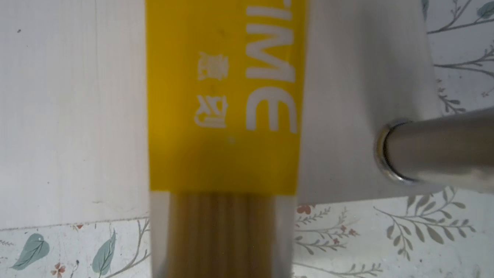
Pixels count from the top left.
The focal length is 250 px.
In this image, how far are the gripper's fingertips from the chrome shelf leg seen at (475, 147), in mm?

around 94 mm

